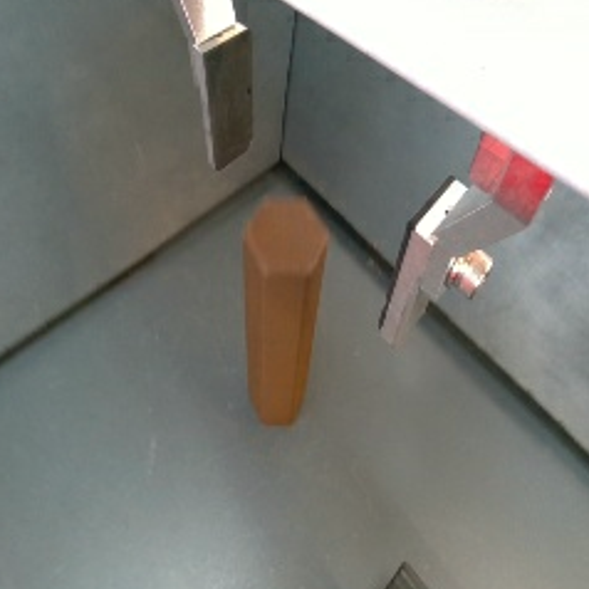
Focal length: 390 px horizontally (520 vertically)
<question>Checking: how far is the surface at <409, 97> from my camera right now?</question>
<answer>About 26.9 cm.</answer>
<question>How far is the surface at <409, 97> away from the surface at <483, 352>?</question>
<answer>About 13.6 cm.</answer>
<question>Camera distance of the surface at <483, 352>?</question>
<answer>About 24.1 cm.</answer>
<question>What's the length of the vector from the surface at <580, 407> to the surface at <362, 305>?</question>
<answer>About 12.7 cm.</answer>
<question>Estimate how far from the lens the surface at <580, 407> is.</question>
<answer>About 21.5 cm.</answer>
